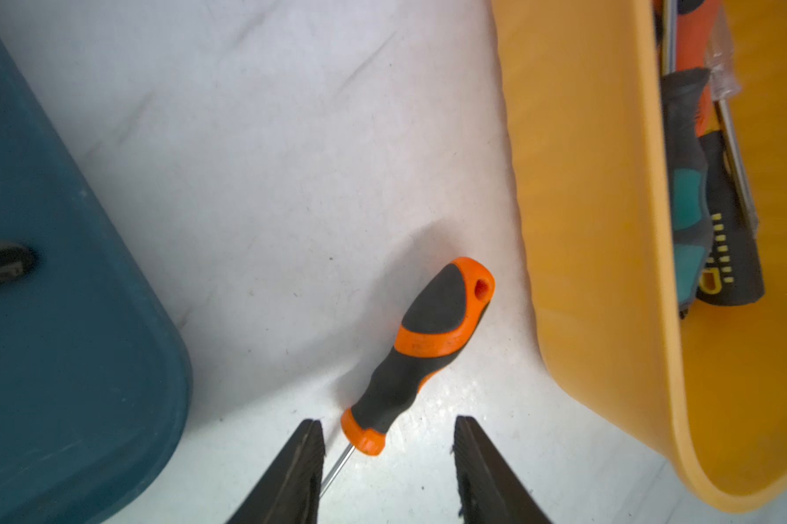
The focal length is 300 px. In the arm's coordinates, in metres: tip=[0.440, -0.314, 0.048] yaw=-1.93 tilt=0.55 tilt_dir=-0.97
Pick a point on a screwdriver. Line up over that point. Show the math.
Screwdriver: pixel (440, 320)
Going straight down, the gripper lands at: (369, 409)
Error right in the image ~ 0.026 m
Error up in the image ~ 0.031 m
Image right, in the arm's axes = (cos(yaw), sin(yaw)) = (cos(-1.93), sin(-1.93)) = (-0.352, -0.936)
Image up, in the arm's axes = (-sin(yaw), cos(yaw)) = (0.936, -0.352)
Move = error right * image right + error up * image up = 0.026 * (-0.352, -0.936) + 0.031 * (0.936, -0.352) = (0.020, -0.035) m
Goal = tip + move = (0.440, -0.314) + (0.020, -0.035) = (0.460, -0.349) m
Length of the move = sqrt(0.020**2 + (-0.035)**2) = 0.040 m
Already lined up (within 0.02 m)? 0.040 >= 0.02, so no
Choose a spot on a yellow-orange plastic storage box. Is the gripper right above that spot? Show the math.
Yellow-orange plastic storage box: pixel (607, 333)
Going straight down, the gripper lands at: (369, 409)
Error right in the image ~ 0.077 m
Error up in the image ~ 0.027 m
Image right, in the arm's axes = (cos(yaw), sin(yaw)) = (cos(-1.93), sin(-1.93)) = (-0.352, -0.936)
Image up, in the arm's axes = (-sin(yaw), cos(yaw)) = (0.936, -0.352)
Move = error right * image right + error up * image up = 0.077 * (-0.352, -0.936) + 0.027 * (0.936, -0.352) = (-0.002, -0.082) m
Goal = tip + move = (0.440, -0.314) + (-0.002, -0.082) = (0.438, -0.396) m
Length of the move = sqrt((-0.002)**2 + (-0.082)**2) = 0.082 m
Lined up (within 0.02 m)? 0.082 >= 0.02, so no
